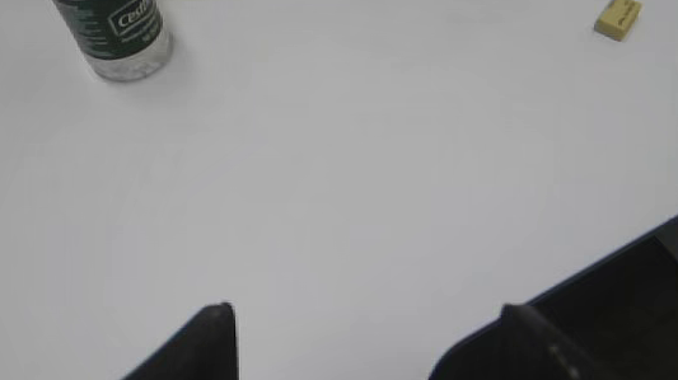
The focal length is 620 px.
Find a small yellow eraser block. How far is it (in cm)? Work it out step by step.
Location: (620, 14)
Opposite edges: (606, 9), (631, 25)
Apparent size = sqrt((631 - 606)^2 + (25 - 9)^2) = 30 px
Physical size ≈ 2.1 cm
Distance = focal length * physical size / apparent size = 620 * 2.1 / 30 = 43.4 cm
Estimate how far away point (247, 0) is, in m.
0.47
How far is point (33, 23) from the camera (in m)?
0.46
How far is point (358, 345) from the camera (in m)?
0.33
